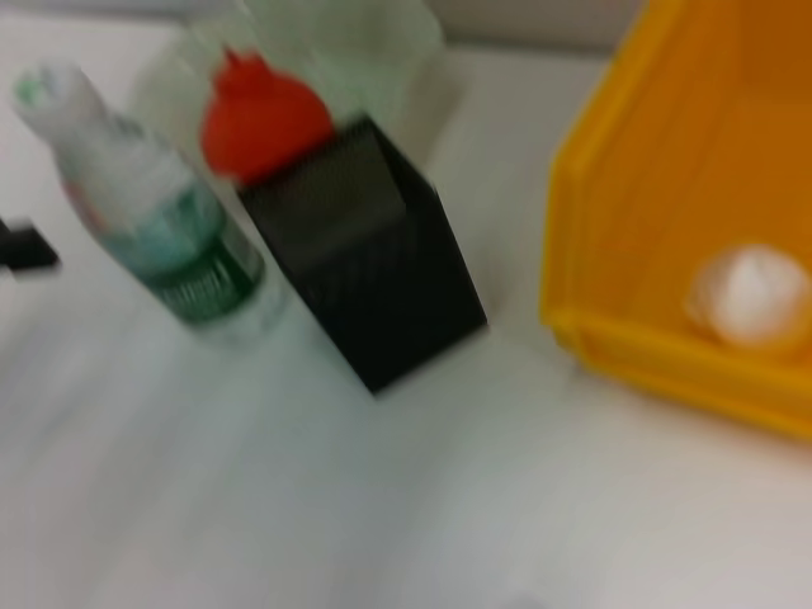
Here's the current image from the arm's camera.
Need to know how long the bottle is before moving on. (in centimetres)
Answer:
14.8 centimetres
Quick check: width of the bottle? (in centimetres)
Answer:
5.4 centimetres
Report the depth value at the bottle. (in centimetres)
Answer:
35.6 centimetres
Give me the range from the camera to the pen holder. (in centimetres)
Answer:
32.6 centimetres
